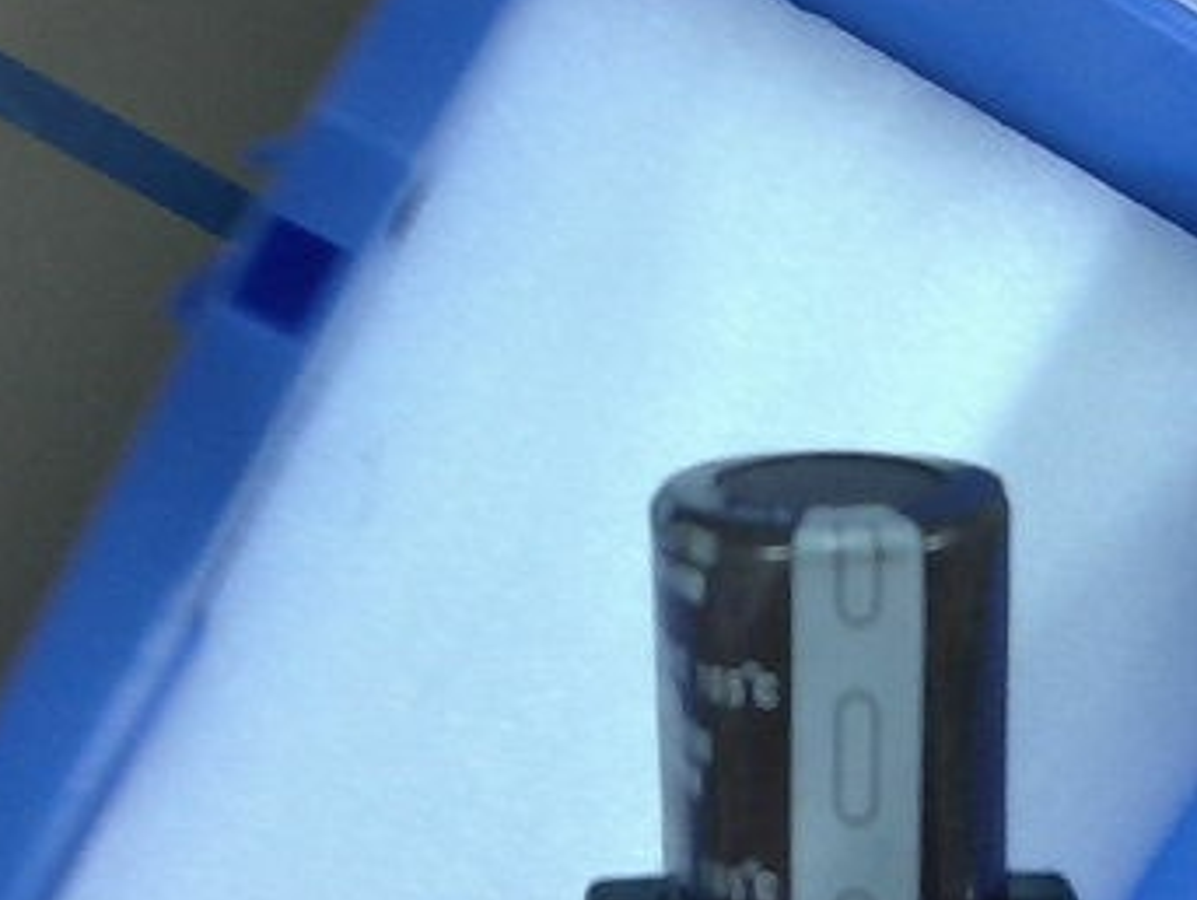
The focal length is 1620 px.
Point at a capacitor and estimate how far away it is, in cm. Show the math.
Location: (831, 583)
Endpoints: (666, 796), (1002, 796)
Span in pixels = 1002 - 666 = 336 px
Actual span ≈ 2.8 cm
Distance from the camera = focal length × actual span / span in pixels = 1620 × 2.8 / 336 = 13.5 cm
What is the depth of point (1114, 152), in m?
0.27
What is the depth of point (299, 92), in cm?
28.3
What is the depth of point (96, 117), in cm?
27.9
